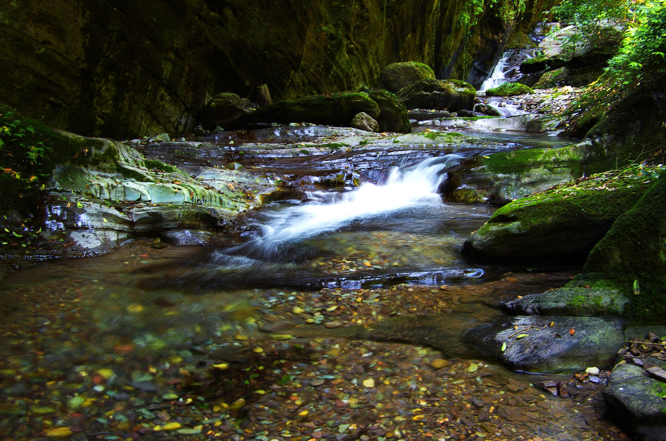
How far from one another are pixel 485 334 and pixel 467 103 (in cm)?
1931

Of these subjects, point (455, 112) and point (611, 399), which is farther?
point (455, 112)

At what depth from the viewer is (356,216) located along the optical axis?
7.30 metres

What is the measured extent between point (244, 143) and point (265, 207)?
5.13 meters

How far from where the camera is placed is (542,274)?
14.0 feet

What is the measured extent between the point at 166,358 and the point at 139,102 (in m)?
10.4

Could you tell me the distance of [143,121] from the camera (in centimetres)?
1155

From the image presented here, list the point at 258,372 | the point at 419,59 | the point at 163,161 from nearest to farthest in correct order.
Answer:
the point at 258,372 < the point at 163,161 < the point at 419,59

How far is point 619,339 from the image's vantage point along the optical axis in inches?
105

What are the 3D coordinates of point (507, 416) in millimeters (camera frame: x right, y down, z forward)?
(1022, 1151, 2246)

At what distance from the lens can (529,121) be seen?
1563 centimetres

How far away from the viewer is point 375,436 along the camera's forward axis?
84.4 inches

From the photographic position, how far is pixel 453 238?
18.4 ft

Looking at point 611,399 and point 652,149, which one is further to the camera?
point 652,149

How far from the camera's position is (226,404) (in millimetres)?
2396

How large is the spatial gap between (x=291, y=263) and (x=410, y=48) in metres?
24.5

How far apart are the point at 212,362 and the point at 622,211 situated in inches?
172

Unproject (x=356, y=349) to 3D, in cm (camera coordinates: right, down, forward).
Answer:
(18, 101, 301)

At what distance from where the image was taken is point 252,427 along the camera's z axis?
2.21m

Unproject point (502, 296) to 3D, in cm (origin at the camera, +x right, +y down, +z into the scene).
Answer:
(167, 75, 379)

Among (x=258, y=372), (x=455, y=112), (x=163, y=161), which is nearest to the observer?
(x=258, y=372)

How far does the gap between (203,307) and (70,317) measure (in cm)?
107

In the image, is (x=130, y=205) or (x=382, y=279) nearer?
(x=382, y=279)
